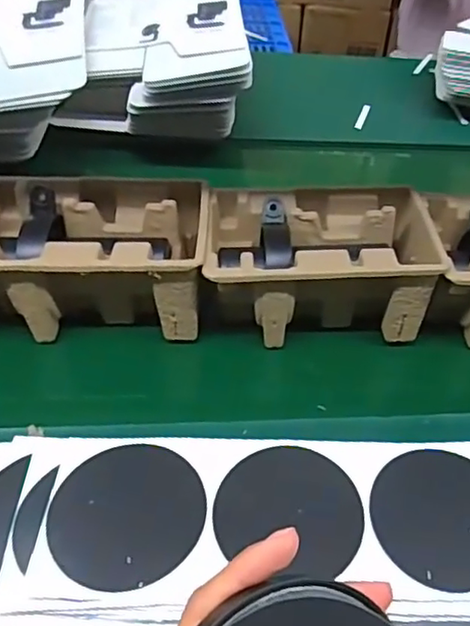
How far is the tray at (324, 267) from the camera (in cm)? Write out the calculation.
Opposite edges: (201, 269), (448, 266)
True size ≈ 25.4 cm
Size in pixels = sqrt((448 - 201)^2 + (269 - 266)^2) = 247 px
Focal length ≈ 590 px
Distance from the camera = focal length * true size / size in pixels = 590 * 25.4 / 247 = 60.7 cm
